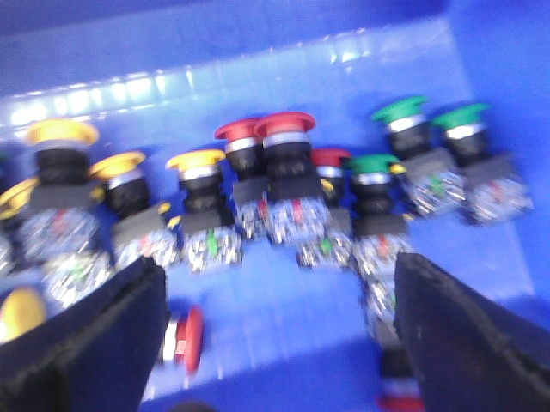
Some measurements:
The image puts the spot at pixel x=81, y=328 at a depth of 7.3 cm.
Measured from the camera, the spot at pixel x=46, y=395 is 6.2 cm away.
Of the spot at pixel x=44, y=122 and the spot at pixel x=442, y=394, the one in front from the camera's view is the spot at pixel x=442, y=394.
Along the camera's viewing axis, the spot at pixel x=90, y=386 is 7.4 cm out.
